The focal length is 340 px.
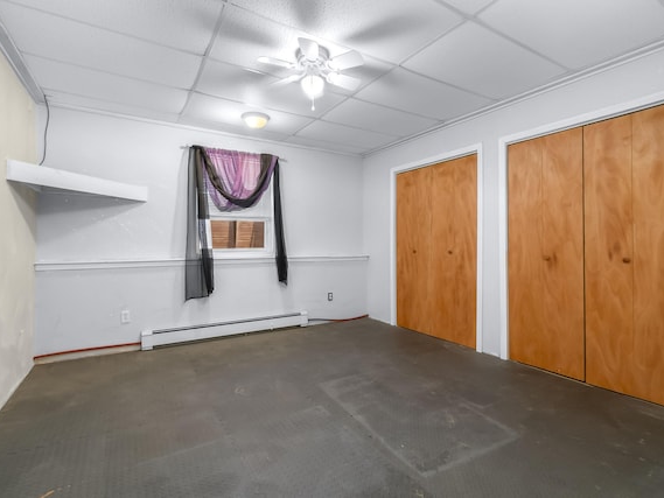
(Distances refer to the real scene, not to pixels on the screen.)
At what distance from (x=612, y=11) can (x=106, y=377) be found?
14.7 feet

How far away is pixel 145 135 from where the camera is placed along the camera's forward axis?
3816 millimetres

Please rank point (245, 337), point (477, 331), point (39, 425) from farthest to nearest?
point (245, 337) → point (477, 331) → point (39, 425)

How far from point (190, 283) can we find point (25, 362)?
4.92 ft

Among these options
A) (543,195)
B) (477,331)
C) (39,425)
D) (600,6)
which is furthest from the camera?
(477,331)

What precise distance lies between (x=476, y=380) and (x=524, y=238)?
140 centimetres

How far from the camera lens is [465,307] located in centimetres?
374

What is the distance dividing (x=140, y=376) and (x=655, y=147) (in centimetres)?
442

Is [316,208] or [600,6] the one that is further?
[316,208]

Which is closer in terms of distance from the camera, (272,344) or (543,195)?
(543,195)

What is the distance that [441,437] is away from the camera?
6.69ft

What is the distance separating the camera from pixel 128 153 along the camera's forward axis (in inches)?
148

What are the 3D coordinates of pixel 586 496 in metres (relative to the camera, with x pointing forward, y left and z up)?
(1.54, -1.18, -1.15)

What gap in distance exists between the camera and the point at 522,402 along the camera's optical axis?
2.44 m

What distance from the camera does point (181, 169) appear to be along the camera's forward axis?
400cm

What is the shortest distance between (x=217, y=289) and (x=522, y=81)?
378cm

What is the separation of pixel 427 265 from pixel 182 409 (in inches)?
118

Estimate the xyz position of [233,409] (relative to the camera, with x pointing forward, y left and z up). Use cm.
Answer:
(243, 69, -114)

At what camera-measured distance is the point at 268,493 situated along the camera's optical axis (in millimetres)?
1609

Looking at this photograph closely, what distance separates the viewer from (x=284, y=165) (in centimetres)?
464

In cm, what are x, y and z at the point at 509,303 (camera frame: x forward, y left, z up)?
(331, -176, -54)

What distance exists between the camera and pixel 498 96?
10.1 feet

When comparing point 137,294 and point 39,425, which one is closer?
point 39,425
